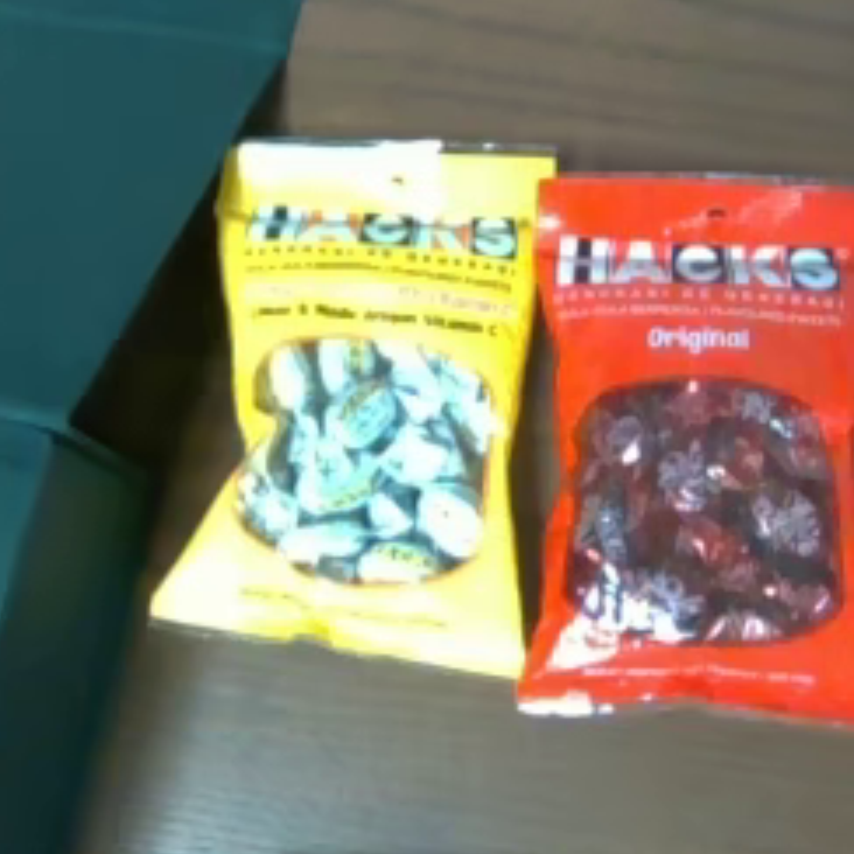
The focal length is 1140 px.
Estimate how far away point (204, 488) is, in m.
0.380
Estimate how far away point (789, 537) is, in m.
0.325
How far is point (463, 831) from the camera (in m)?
0.339
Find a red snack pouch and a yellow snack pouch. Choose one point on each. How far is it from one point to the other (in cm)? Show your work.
Red snack pouch: pixel (715, 278), depth ~ 35.5 cm
Yellow snack pouch: pixel (351, 551), depth ~ 34.1 cm
Difference in the image plane ~ 14.0 cm
Depth difference = 35.5 - 34.1 = 1.4 cm
Straight-line distance = sqrt(difference in the image plane**2 + depth difference**2) = sqrt(14.0**2 + 1.4**2) = 14.1 cm
